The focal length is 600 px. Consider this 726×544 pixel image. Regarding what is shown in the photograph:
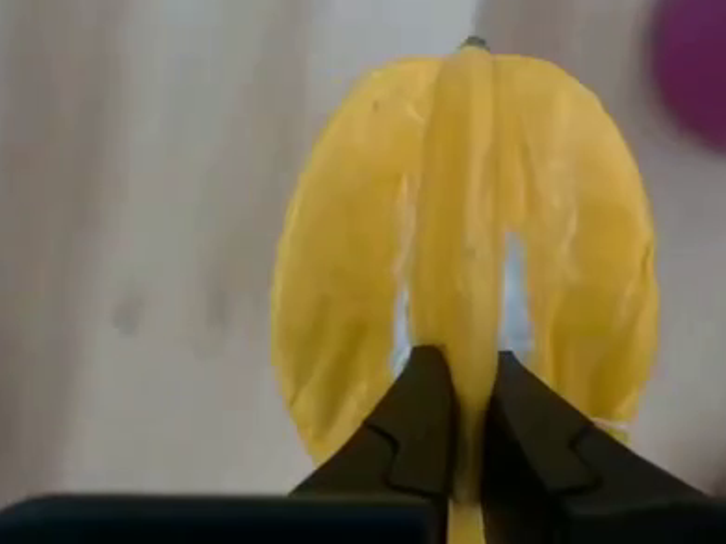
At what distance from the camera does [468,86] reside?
0.339 feet

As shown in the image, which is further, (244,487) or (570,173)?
(244,487)

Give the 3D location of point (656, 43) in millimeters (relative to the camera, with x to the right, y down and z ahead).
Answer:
(89, -69, 177)

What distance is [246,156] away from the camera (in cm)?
17.8

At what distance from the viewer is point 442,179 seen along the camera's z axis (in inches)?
4.04

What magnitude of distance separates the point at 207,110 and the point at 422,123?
0.089m

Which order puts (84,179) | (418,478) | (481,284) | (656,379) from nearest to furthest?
(418,478) → (481,284) → (84,179) → (656,379)

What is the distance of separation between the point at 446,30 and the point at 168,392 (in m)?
0.137

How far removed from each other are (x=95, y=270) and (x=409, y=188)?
113mm

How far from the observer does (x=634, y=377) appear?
11.3 cm

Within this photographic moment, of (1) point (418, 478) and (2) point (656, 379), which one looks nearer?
(1) point (418, 478)

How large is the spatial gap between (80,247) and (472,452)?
136 mm

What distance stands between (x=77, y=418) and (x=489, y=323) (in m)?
0.143

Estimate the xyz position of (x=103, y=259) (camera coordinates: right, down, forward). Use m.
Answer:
(-0.075, -0.004, 0.179)

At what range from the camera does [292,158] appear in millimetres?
179

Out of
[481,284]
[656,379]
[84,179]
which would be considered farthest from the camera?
[656,379]

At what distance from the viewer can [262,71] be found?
0.175 metres

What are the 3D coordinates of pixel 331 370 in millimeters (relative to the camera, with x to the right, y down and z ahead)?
(-6, 18, 114)

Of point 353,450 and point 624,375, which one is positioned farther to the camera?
point 624,375

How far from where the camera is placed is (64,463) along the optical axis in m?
0.187

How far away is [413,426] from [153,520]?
1.70 inches

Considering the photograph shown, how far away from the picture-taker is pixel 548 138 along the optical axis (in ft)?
0.354

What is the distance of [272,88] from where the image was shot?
0.176 meters
